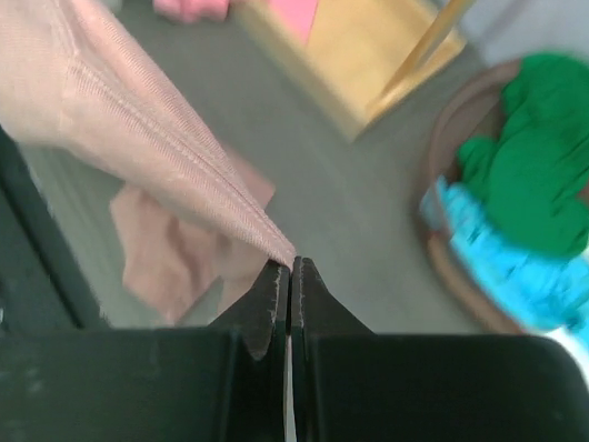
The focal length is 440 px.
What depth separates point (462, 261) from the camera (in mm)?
487

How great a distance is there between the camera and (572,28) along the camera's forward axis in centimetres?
60.0

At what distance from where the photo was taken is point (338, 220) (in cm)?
58.0

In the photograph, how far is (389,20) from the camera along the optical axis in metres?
0.69

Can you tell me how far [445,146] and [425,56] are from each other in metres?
0.13

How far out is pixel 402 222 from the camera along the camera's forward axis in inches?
23.65

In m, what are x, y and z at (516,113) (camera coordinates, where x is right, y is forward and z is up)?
(0.333, 0.641, 0.161)

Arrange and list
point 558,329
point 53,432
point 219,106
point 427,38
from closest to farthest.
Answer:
point 53,432 → point 558,329 → point 427,38 → point 219,106

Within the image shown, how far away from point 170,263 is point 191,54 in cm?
30.2

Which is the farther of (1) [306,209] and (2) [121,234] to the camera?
(1) [306,209]

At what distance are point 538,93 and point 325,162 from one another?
1.079 ft

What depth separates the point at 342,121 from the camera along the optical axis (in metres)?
0.61

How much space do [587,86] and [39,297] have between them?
74.8cm

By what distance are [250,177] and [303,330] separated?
49.4 cm

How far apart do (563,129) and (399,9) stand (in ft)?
1.02

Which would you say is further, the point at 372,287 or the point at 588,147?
the point at 588,147

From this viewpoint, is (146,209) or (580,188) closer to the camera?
(146,209)

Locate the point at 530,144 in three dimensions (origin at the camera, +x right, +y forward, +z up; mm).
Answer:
(350, 634, 113)

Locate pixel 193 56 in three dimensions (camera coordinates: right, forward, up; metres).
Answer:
(-0.140, 0.600, 0.229)

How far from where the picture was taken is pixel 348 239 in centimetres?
57.6

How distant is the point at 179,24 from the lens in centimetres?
60.8

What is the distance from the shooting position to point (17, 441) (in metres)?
0.03

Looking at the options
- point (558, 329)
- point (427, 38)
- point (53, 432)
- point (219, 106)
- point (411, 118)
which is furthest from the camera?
point (411, 118)
